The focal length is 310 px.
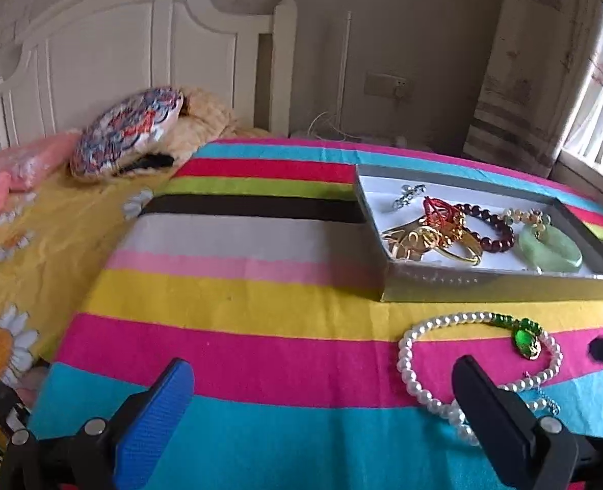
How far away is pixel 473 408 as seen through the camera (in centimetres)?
8.2

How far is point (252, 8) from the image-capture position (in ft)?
2.79

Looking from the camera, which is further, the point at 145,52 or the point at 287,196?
the point at 145,52

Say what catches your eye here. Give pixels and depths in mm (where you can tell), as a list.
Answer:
- green pendant [526,339]: 166 mm
- dark red bead bracelet [491,230]
- shallow grey tray [502,289]: 190 mm
- white pearl necklace [407,369]
- patterned round cushion [130,130]: 664 mm
- white headboard [119,49]: 873 mm

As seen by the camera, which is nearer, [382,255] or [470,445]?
[470,445]

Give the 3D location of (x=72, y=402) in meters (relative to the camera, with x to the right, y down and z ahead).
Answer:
(-0.130, 0.082, 0.123)

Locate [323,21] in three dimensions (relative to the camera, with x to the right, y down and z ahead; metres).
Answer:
(0.059, -0.776, 0.884)

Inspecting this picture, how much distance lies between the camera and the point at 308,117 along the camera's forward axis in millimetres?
1083

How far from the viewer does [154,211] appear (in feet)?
0.95

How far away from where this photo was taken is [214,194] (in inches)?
12.62

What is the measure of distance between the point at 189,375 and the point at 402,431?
101 millimetres

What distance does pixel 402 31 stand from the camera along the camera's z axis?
88.5cm

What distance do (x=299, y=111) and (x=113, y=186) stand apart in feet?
2.24

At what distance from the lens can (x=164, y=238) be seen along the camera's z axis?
9.92 inches

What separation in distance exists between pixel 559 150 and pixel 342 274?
0.74m

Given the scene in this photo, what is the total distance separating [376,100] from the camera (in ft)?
3.42

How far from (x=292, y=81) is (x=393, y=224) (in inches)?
36.56

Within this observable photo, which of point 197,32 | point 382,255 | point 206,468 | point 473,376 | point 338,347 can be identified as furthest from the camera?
point 197,32
